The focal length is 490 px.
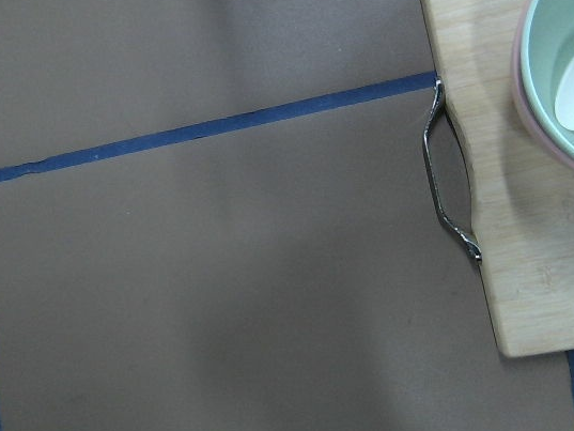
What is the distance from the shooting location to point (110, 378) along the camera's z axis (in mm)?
353

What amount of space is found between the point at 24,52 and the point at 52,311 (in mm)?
193

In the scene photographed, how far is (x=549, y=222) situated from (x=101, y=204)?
0.968 ft

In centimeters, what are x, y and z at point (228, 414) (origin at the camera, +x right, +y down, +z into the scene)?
(-4.0, 13.6, 34.0)

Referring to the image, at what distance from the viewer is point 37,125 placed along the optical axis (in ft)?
1.18

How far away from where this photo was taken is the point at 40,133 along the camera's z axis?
0.36m

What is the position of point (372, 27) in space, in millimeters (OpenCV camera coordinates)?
(56, -124, 324)

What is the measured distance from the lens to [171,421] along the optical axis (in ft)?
1.14

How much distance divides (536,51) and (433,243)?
127 millimetres

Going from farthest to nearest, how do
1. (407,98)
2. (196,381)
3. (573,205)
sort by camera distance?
1. (196,381)
2. (407,98)
3. (573,205)

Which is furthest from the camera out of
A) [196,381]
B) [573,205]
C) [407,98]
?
[196,381]

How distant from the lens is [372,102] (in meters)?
0.32

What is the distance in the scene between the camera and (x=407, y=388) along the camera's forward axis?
0.32 meters

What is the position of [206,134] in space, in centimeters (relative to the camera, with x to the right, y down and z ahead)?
(-5.6, -5.6, 34.1)

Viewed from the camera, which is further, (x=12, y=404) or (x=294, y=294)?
(x=12, y=404)

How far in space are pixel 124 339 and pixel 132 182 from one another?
11.2 centimetres

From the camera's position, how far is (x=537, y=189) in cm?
29.6

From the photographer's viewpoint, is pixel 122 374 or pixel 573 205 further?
pixel 122 374

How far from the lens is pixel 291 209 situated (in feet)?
1.09

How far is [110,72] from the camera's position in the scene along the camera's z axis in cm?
35.2

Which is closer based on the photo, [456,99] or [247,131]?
[456,99]

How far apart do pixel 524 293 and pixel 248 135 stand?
200mm

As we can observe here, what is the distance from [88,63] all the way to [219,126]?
110 mm
